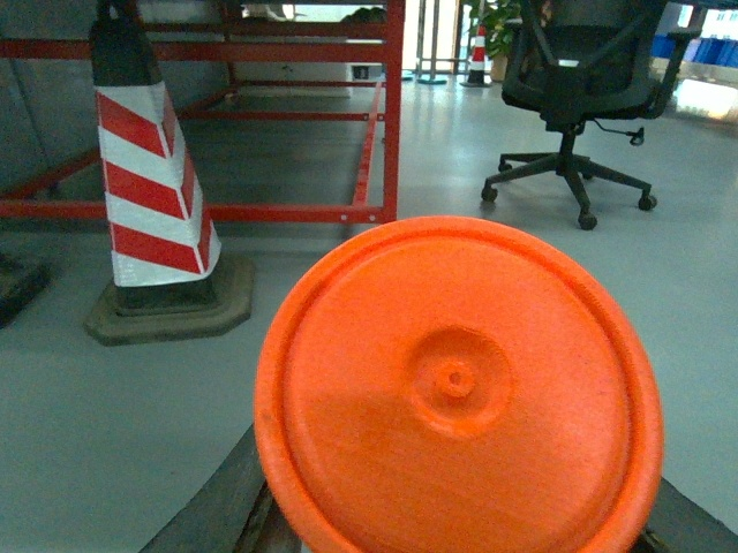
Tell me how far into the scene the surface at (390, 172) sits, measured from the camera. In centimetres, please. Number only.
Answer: 124.2
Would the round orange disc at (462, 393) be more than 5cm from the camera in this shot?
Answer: yes
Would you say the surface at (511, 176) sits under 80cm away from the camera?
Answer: no
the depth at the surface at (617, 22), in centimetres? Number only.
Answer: 139.5
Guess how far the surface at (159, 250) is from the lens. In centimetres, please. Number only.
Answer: 100.9
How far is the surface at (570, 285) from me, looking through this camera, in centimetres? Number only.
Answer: 6.5
